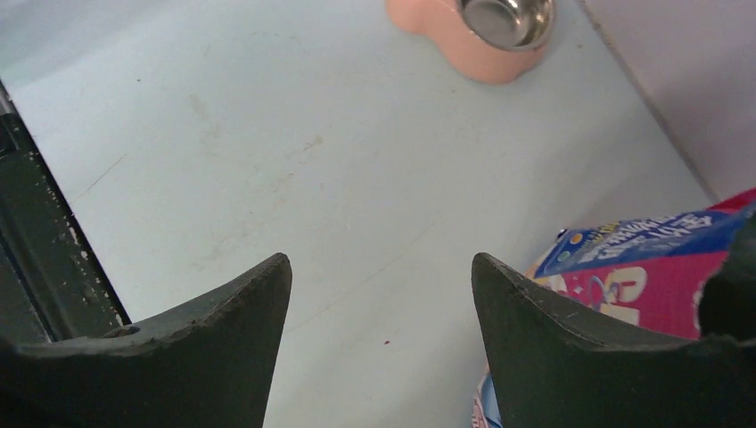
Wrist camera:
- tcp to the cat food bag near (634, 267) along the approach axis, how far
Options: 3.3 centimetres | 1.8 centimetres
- 3.3 centimetres
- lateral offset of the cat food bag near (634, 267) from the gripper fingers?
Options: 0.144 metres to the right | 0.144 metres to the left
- 0.144 metres to the right
